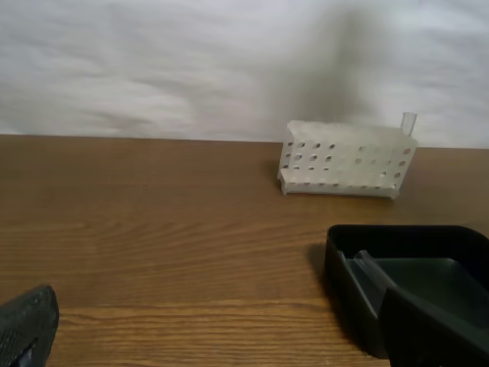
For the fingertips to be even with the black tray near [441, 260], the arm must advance 23.7 cm.
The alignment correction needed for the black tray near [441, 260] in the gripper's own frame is 25.5 cm right and 17.3 cm down.
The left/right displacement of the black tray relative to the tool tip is 25.5 cm right.
